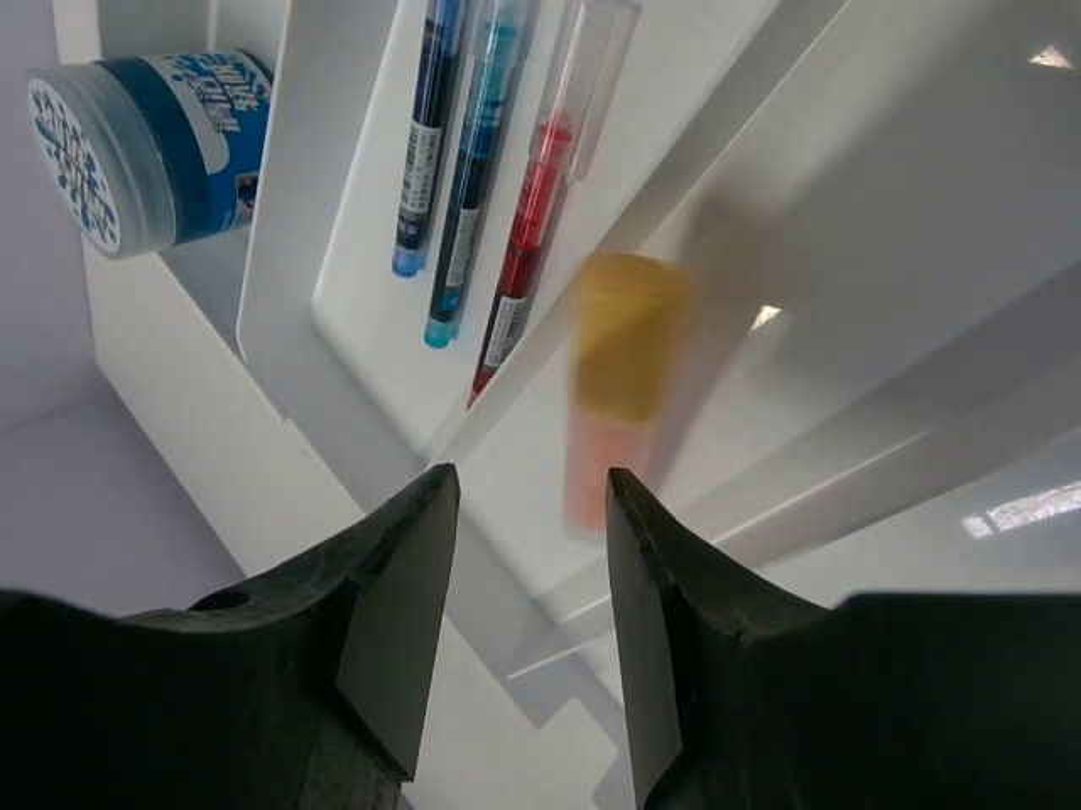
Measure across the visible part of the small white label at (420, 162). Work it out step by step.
True size: about 2.8 cm
Opposite edges: (413, 213), (426, 126)
Size in pixels = sqrt((426 - 413)^2 + (213 - 126)^2) = 88 px
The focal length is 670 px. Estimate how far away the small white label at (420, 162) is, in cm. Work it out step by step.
Depth = focal length * true size / size in pixels = 670 * 2.8 / 88 = 21.3 cm
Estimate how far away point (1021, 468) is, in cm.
13.6
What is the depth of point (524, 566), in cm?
27.5
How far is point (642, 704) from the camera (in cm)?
9.6
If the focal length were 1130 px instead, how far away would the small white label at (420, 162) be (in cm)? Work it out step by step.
Depth = focal length * true size / size in pixels = 1130 * 2.8 / 88 = 36.0 cm
